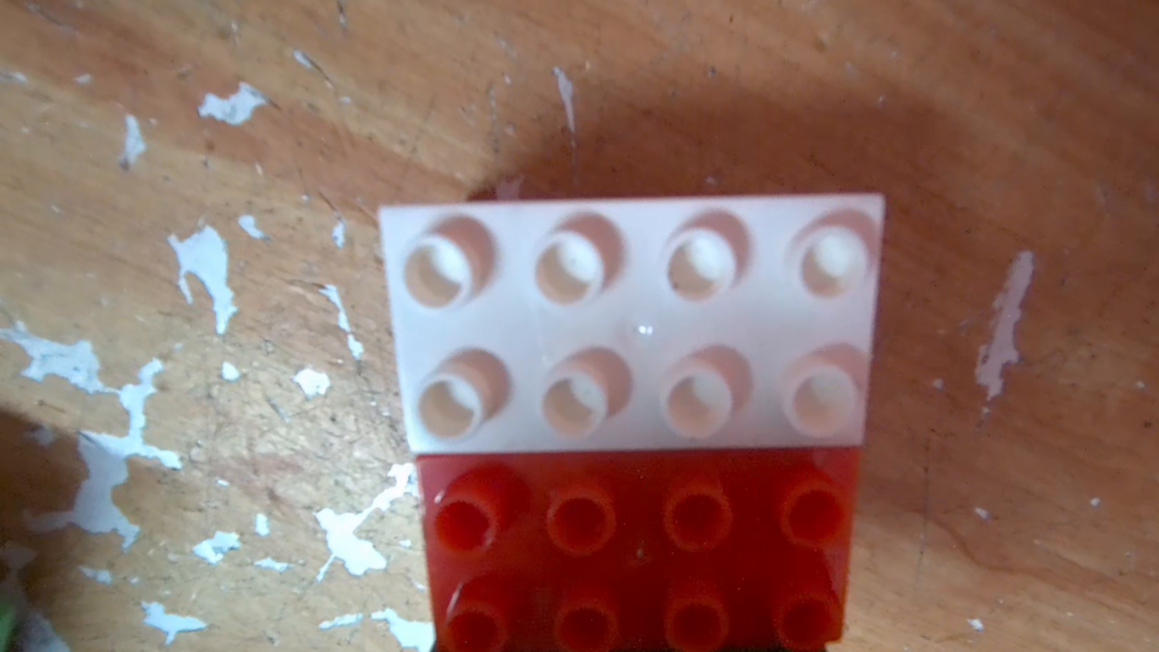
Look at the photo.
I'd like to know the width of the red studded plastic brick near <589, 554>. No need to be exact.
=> 3 cm.
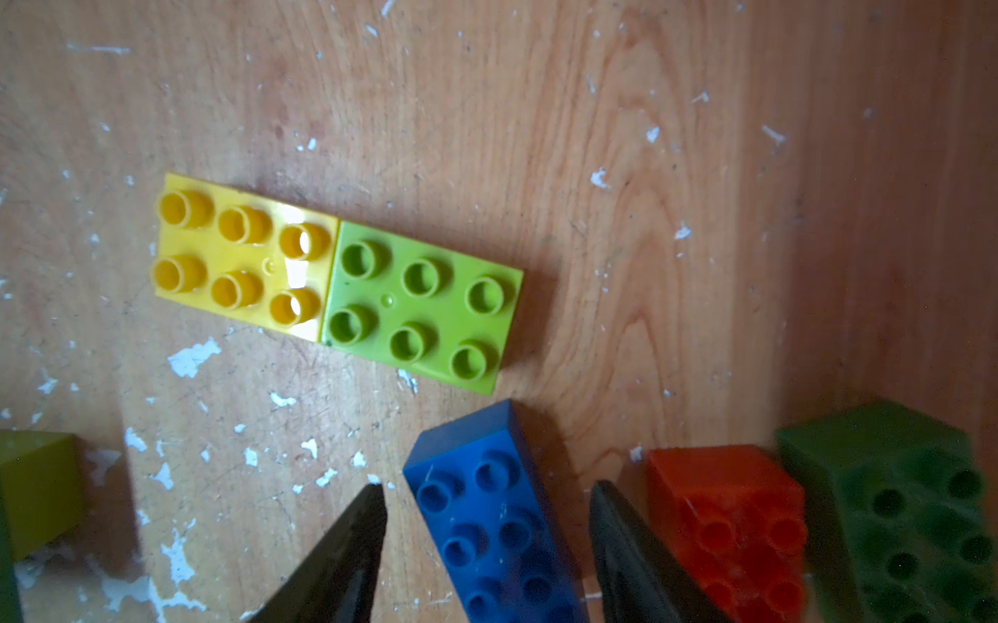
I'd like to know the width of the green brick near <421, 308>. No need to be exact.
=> 3 cm.
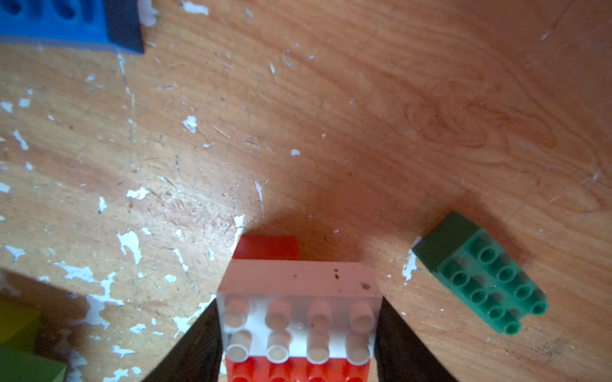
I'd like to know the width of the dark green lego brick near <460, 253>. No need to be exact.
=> 3 cm.
